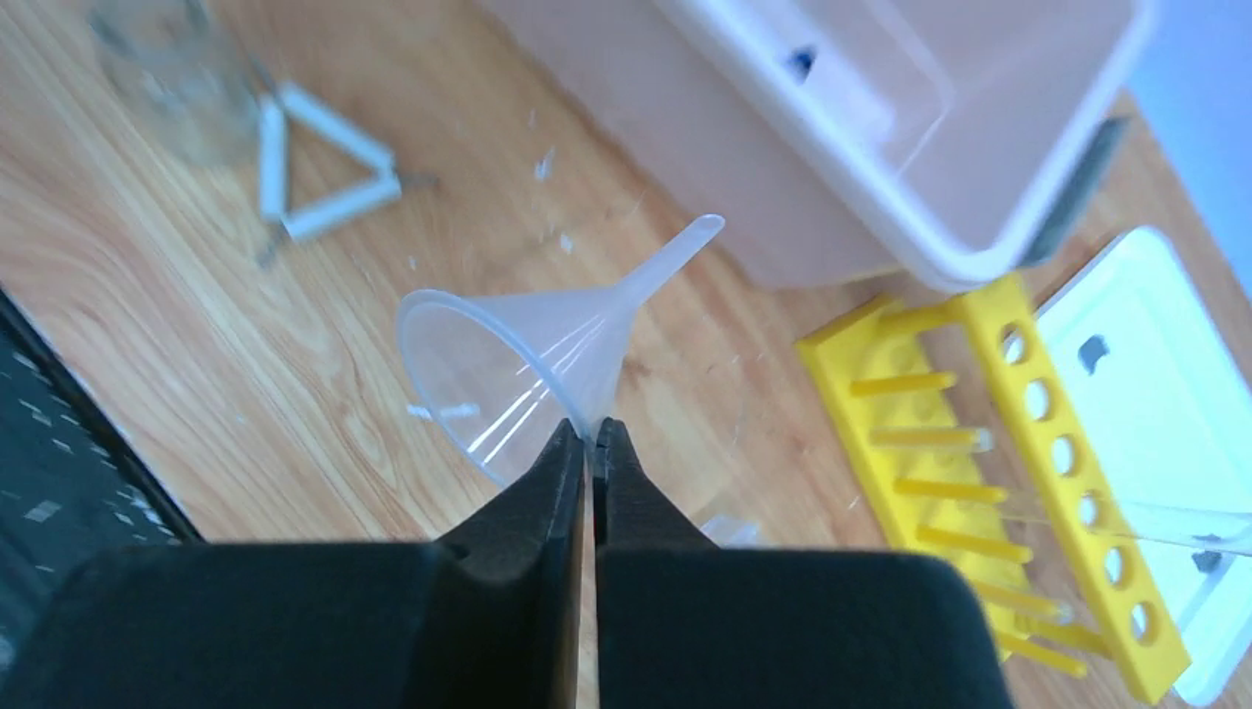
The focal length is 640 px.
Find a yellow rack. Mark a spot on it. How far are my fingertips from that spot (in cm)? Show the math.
Where the fingertips would meet: at (594, 434), depth ≈ 14.9 cm
Yellow rack: at (910, 446), depth ≈ 34.7 cm
Ahead = object depth − fingertip depth = 34.7 − 14.9 = 19.8 cm
Right of the fingertips ≈ 16.5 cm
Down from the fingertips ≈ 3.3 cm
Total distance = √(ahead² + right² + down²) = √(19.8² + 16.5² + 3.3²) = 26.0 cm
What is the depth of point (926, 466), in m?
0.382
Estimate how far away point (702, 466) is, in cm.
34.7
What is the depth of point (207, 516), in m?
0.266
